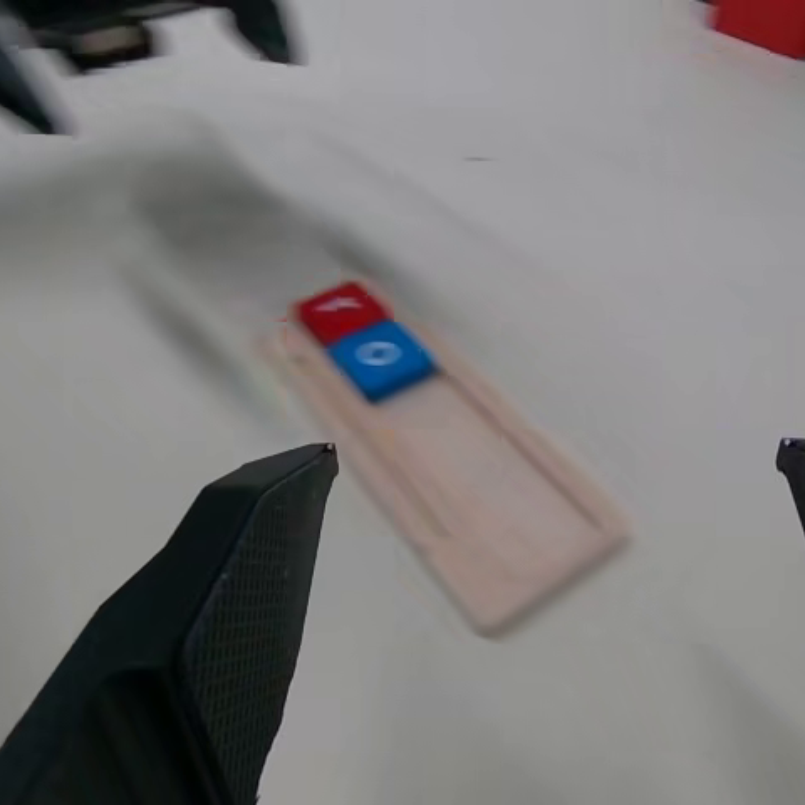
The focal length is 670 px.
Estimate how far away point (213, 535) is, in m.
0.069
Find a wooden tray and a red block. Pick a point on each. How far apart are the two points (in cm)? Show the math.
Wooden tray: pixel (498, 515), depth ≈ 21.9 cm
Red block: pixel (346, 309), depth ≈ 27.1 cm
Offset in the image plane ≈ 9.7 cm
Depth offset = 27.1 - 21.9 = 5.2 cm
Total distance = √(offset in the image plane² + depth offset²) = √(9.7² + 5.2²) = 11.0 cm
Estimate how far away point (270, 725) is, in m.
0.075
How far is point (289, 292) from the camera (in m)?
0.294
